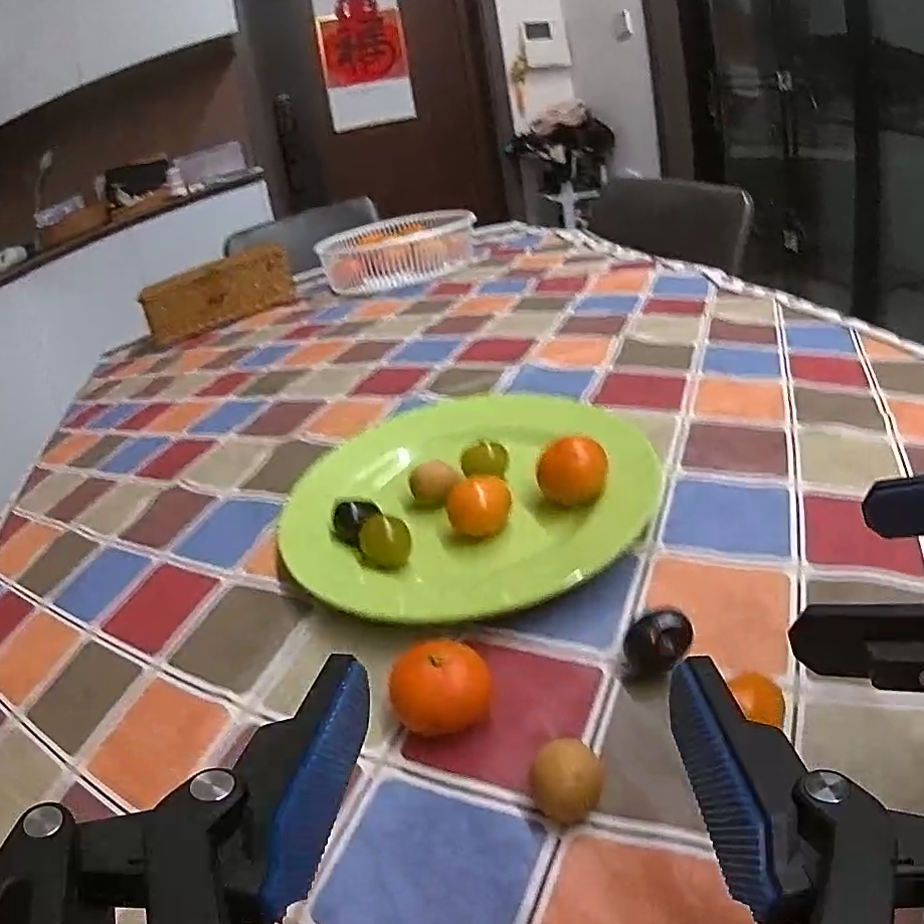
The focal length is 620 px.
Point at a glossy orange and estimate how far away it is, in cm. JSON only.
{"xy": [438, 685], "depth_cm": 22.2}
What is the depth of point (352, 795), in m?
0.215
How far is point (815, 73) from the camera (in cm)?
120.1
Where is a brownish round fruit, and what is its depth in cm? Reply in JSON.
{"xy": [566, 777], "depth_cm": 19.1}
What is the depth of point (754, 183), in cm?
164.9
